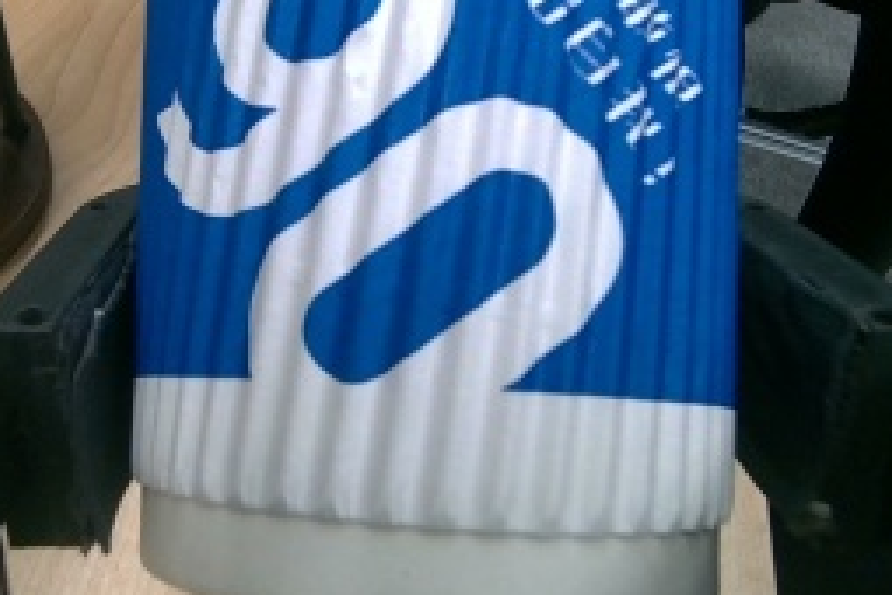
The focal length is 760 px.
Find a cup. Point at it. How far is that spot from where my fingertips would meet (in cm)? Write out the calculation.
Where the fingertips would meet: pixel (401, 239), depth ≈ 11.4 cm
Cup: pixel (435, 204), depth ≈ 5.9 cm
Forward = object depth - fingertip depth = 5.9 - 11.4 = -5.5 cm
Right of the fingertips ≈ -0.2 cm
Down from the fingertips ≈ -0.6 cm
Straight-line distance = √(forward² + right² + down²) = √((-5.5)² + (-0.2)² + (-0.6)²) = 5.5 cm
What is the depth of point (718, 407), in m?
0.064
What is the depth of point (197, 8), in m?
0.065
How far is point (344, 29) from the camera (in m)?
0.060
